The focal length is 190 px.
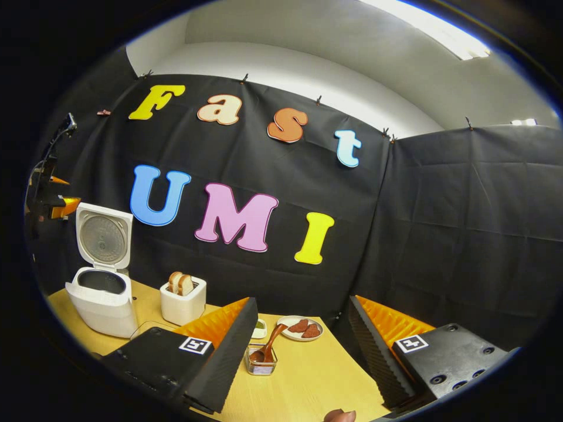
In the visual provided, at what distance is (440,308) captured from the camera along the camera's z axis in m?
0.490

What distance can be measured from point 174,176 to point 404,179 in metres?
1.285

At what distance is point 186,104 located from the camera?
2.710ft

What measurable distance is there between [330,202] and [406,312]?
79.0 cm

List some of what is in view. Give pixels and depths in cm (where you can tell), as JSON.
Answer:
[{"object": "yellow table", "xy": [313, 381]}, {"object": "small chopstick holder", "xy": [260, 360]}, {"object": "white toaster", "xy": [183, 300], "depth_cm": 50.2}, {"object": "cooker", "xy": [102, 304]}]

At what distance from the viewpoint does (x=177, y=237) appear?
0.823 metres

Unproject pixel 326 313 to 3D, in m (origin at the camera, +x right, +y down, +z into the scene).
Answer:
(0.262, 0.718, 0.974)

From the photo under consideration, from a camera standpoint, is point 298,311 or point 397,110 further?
point 397,110

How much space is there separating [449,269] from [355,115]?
124.7 centimetres

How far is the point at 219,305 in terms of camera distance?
2.773ft

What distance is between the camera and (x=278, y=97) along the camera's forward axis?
0.930m

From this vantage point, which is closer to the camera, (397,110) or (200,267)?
(200,267)

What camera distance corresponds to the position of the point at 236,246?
88.3 cm

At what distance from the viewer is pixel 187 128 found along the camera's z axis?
2.738 feet

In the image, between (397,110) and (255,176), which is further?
(397,110)

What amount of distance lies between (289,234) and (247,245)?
21.8 cm

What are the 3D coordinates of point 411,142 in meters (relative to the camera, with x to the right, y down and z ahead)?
(0.844, -0.532, 0.941)

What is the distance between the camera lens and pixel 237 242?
0.884m
